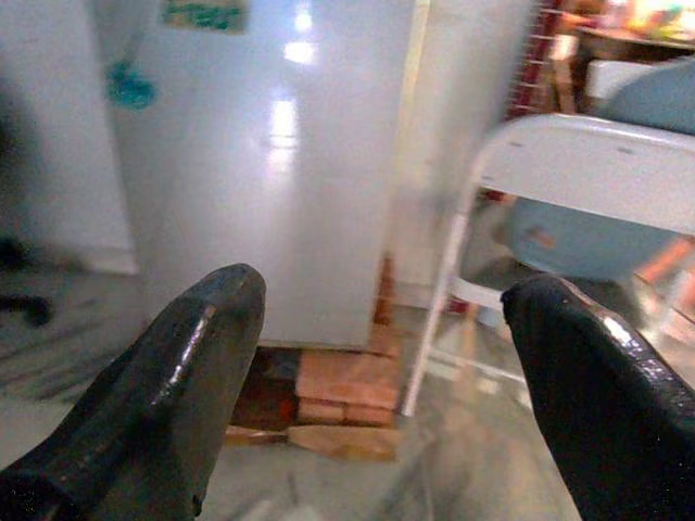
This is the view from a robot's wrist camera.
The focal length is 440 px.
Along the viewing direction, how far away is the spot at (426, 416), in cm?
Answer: 106.9 cm
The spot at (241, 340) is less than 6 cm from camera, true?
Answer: no
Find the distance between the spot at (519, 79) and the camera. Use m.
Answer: 0.856 m
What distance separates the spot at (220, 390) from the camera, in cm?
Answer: 7.7 cm
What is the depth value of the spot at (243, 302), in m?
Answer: 0.087 m
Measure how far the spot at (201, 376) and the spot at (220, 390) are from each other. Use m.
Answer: 0.011 m
